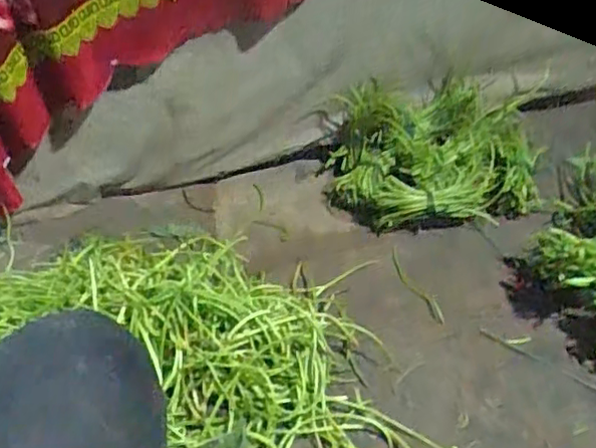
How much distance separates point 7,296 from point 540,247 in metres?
0.74

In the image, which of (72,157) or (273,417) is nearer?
(273,417)

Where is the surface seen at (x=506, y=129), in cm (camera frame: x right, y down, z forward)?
(35.2, -16.0, 107.7)

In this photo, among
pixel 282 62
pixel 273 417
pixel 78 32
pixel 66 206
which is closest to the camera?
pixel 273 417

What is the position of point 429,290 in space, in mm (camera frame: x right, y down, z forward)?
(189, 96, 914)

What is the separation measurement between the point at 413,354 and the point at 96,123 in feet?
1.88

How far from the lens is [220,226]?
41.09 inches

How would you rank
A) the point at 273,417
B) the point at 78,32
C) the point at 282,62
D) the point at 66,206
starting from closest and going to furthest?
the point at 273,417 → the point at 78,32 → the point at 282,62 → the point at 66,206

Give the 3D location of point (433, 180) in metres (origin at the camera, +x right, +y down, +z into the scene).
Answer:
(0.229, -0.073, 1.071)

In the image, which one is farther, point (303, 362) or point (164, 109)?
point (164, 109)

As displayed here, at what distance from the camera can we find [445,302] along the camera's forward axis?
893mm

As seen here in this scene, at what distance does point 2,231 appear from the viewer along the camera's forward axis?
3.420 ft

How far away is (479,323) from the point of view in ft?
2.84

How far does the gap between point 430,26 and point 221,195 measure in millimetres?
450

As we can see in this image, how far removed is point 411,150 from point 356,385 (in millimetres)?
399

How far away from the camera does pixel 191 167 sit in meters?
1.08

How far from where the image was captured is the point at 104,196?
107.1 cm

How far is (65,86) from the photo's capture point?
0.95m

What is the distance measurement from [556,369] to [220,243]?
18.39 inches

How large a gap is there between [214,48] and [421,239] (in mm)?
430

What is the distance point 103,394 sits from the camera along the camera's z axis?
324 mm

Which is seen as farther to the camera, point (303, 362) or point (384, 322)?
point (384, 322)

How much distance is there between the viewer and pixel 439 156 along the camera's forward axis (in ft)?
3.53
